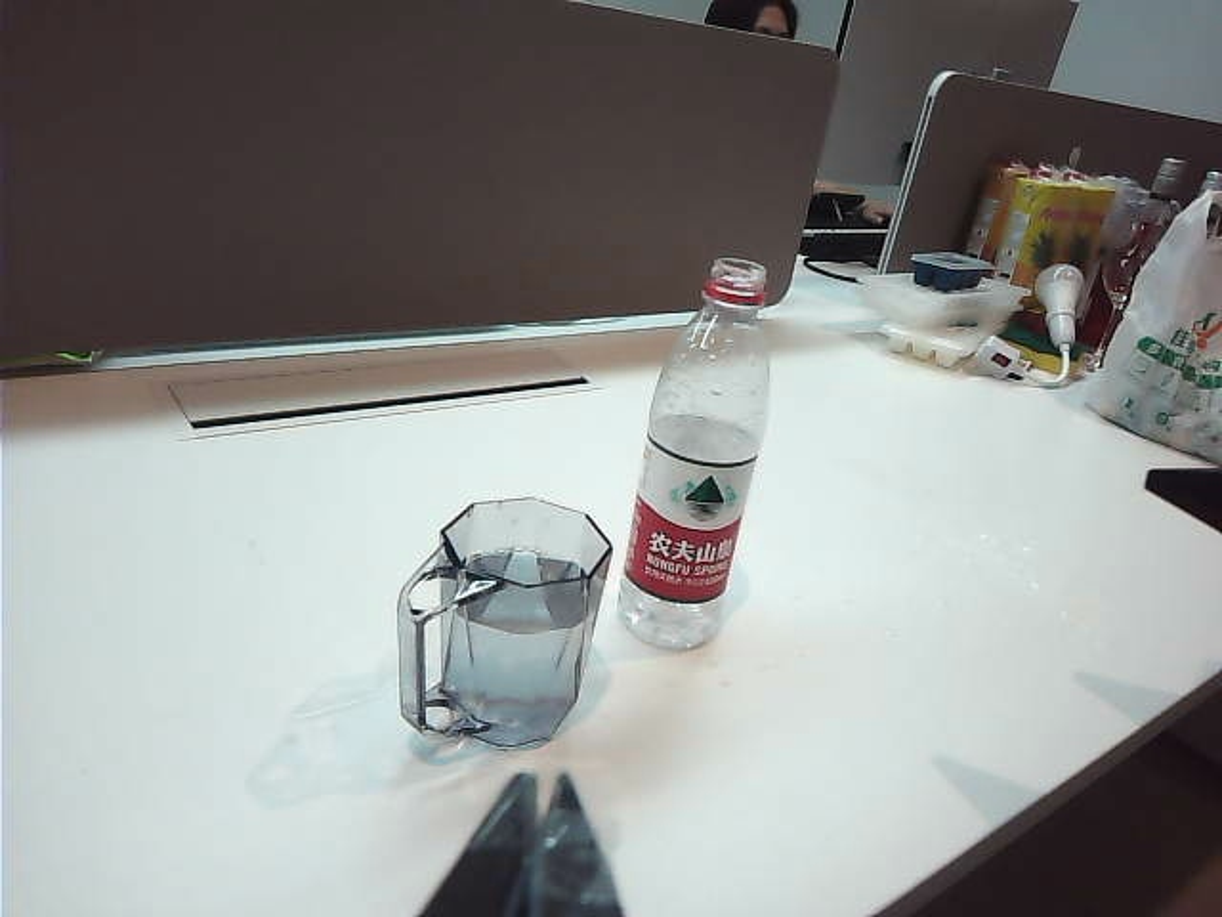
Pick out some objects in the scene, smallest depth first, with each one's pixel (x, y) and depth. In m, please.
- clear glass mug: [495, 629]; 0.395 m
- plastic water bottle: [707, 415]; 0.459 m
- gray desk divider: [178, 172]; 0.724 m
- white plastic bag: [1159, 379]; 0.989 m
- clear plastic container: [898, 298]; 1.169 m
- gray desk divider: [967, 123]; 1.262 m
- glass bottle: [1119, 268]; 1.263 m
- gray desk divider: [892, 50]; 1.555 m

